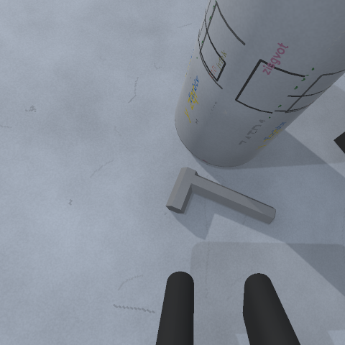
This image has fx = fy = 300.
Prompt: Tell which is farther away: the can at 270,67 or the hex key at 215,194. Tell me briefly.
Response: The hex key is further away.

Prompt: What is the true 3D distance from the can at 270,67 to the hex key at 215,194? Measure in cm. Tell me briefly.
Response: roughly 7.4 cm

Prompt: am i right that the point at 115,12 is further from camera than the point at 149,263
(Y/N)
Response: Y.

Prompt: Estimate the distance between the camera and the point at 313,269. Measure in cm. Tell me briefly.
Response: The point at 313,269 sits about 14.9 cm away.

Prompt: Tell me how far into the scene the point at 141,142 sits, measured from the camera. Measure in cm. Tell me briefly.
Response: About 15.8 cm from the camera.

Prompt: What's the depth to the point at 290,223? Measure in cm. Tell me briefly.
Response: Roughly 15.5 cm from the viewpoint.

